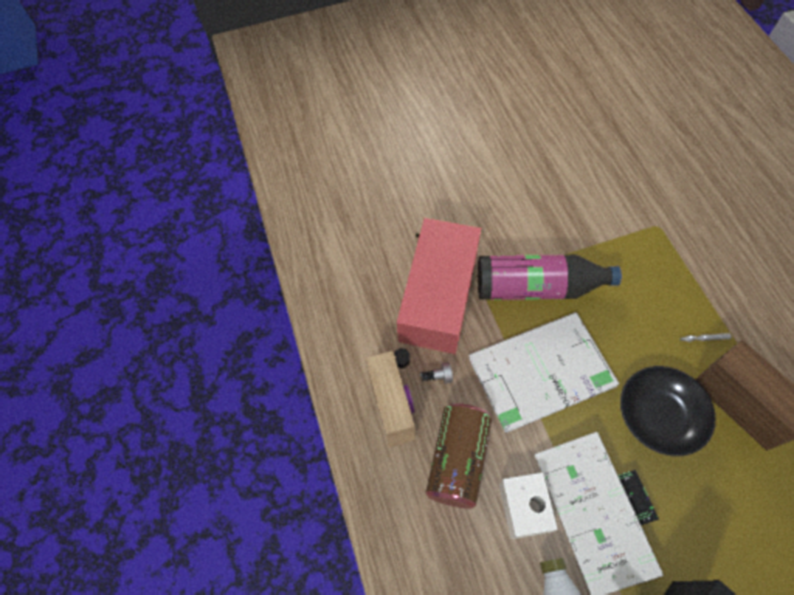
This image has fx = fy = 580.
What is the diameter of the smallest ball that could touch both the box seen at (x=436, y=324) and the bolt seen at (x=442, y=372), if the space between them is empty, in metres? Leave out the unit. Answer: 0.021
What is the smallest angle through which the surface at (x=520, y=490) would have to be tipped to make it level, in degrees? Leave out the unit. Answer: 1
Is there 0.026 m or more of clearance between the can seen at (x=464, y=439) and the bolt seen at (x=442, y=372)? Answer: Yes
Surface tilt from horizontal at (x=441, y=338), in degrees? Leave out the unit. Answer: 89
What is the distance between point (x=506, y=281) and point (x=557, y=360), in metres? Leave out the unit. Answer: 0.136
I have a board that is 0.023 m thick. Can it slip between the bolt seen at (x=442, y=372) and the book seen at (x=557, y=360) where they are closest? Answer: Yes
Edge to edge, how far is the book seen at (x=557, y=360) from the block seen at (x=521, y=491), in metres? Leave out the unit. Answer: 0.066
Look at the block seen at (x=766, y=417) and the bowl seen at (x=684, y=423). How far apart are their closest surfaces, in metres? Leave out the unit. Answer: 0.010
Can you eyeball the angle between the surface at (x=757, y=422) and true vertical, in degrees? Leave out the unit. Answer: 0
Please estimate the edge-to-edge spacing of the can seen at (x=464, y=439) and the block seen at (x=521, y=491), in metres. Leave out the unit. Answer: 0.026
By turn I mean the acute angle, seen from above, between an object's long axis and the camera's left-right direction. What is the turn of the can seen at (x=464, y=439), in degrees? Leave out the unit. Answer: 76
